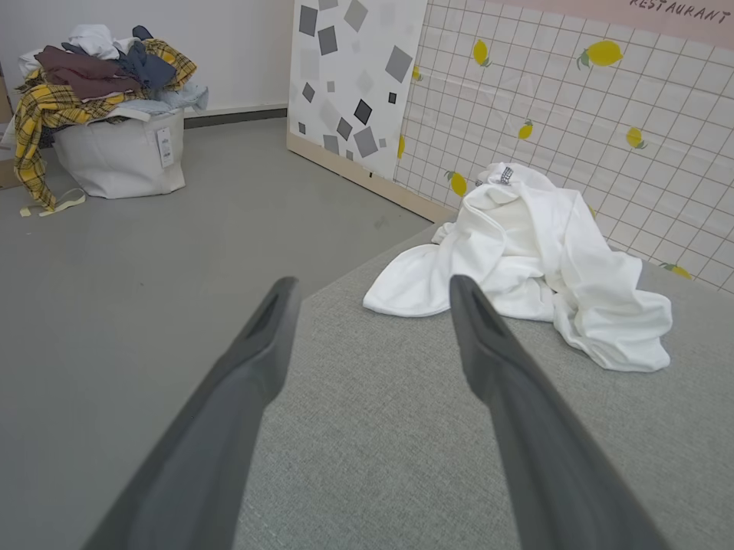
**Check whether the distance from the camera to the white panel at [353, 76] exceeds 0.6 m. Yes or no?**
Yes.

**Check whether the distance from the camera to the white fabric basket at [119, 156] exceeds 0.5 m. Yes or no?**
Yes.

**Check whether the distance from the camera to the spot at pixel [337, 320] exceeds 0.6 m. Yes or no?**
No.

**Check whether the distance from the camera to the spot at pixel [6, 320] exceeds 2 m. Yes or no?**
No.

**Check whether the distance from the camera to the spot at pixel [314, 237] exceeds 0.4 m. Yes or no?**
Yes.

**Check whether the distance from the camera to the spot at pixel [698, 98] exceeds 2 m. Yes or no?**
No.

